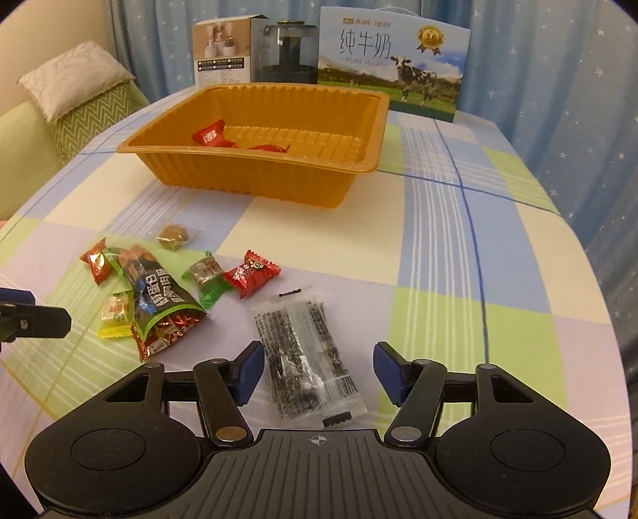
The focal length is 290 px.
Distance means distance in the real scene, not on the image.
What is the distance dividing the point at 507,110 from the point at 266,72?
0.581m

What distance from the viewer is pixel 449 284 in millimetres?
224

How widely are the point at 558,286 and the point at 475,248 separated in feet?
0.333

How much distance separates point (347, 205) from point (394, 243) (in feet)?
0.211

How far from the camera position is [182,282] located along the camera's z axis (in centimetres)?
21.7

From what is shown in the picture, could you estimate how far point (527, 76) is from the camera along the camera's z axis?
1.502 feet

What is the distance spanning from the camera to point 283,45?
0.443 meters

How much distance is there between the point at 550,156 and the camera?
558mm

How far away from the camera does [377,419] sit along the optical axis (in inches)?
6.15

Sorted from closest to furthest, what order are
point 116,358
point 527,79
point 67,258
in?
point 116,358 < point 67,258 < point 527,79

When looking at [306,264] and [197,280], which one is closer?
[197,280]

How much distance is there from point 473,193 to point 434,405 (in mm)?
322

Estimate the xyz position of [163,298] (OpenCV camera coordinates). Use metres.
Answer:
(-0.100, 0.014, 0.175)

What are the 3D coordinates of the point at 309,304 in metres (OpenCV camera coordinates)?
(-0.006, 0.017, 0.184)

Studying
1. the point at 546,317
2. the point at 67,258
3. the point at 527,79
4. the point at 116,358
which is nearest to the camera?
the point at 116,358

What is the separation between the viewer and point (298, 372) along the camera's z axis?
15.2cm

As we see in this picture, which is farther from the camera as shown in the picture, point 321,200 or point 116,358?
point 321,200

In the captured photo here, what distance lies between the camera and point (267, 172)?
0.825ft

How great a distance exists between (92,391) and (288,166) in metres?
0.232

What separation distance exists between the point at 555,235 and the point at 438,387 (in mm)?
334

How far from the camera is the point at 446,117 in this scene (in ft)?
1.603

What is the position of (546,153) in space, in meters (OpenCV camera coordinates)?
(0.595, -0.320, 0.562)

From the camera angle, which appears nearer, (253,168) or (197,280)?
(197,280)
